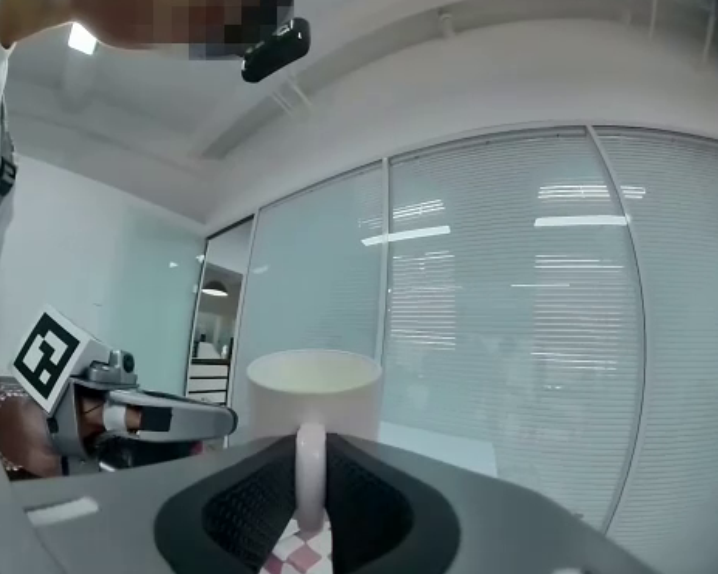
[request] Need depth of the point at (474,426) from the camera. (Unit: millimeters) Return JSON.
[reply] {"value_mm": 844}
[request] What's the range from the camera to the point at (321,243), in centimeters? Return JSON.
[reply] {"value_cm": 155.7}
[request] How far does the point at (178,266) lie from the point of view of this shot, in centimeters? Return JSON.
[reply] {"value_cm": 230.9}
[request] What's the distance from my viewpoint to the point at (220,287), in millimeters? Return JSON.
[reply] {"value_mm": 2538}
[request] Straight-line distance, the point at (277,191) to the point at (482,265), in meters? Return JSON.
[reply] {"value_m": 1.761}
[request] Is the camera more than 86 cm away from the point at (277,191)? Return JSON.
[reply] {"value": true}
